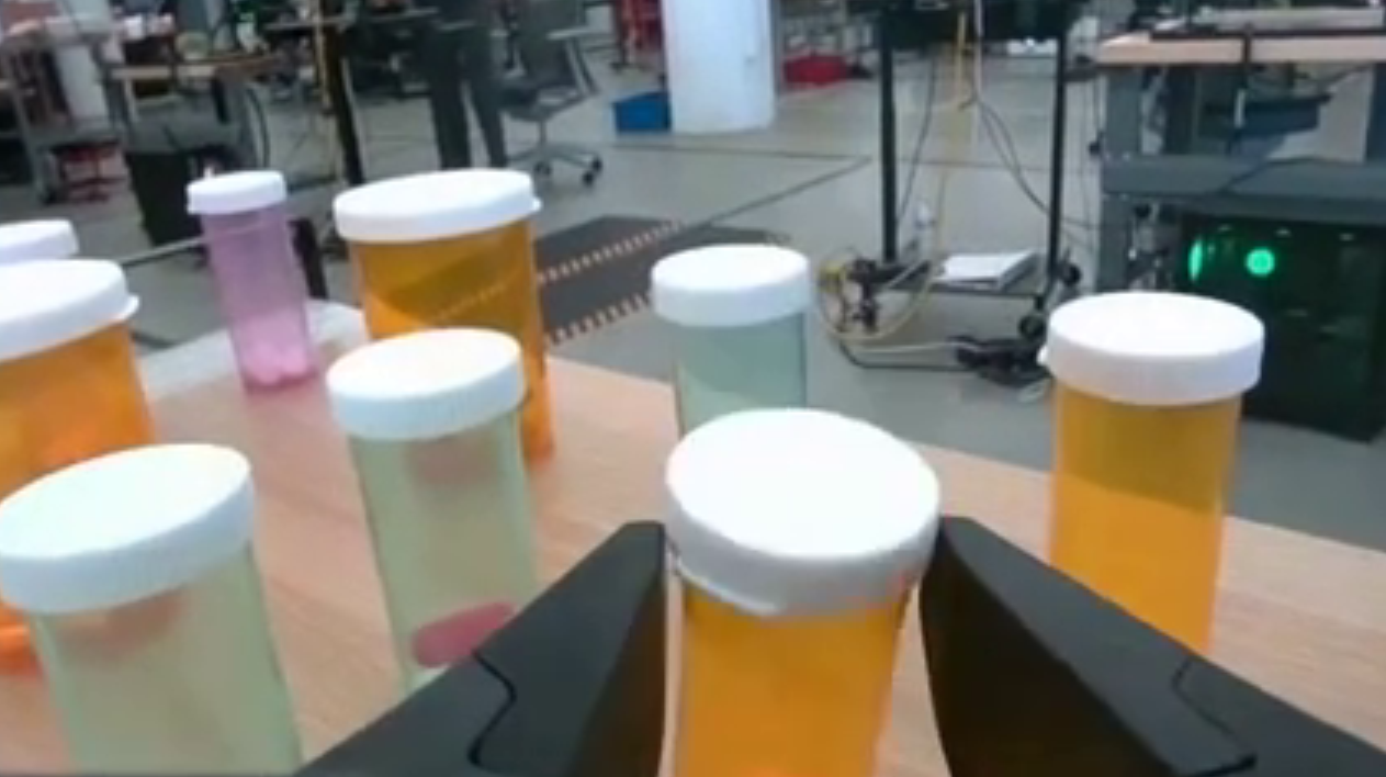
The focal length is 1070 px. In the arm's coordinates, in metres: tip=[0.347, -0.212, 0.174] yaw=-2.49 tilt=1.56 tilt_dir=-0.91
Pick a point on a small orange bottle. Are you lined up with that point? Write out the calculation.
Small orange bottle: at (801, 495)
Going straight down, the gripper lands at: (795, 564)
Offset right in the image ≈ 0.001 m
Offset up in the image ≈ -0.008 m (as if seen from straight overhead; perspective puts the point's pixel above the landing spot)
Image right, in the arm's axes = (cos(yaw), sin(yaw)) = (cos(-2.49), sin(-2.49)) = (-0.795, -0.606)
Image up, in the arm's axes = (-sin(yaw), cos(yaw)) = (0.606, -0.795)
Move = offset right * image right + offset up * image up = 0.001 * (-0.795, -0.606) + (-0.008) * (0.606, -0.795) = (-0.006, 0.006) m
Target = tip + move = (0.347, -0.212) + (-0.006, 0.006) = (0.341, -0.206) m
Length of the move = sqrt((-0.006)^2 + 0.006^2) = 0.008 m
Lined up (within 0.02 m)? 0.008 < 0.02, so yes
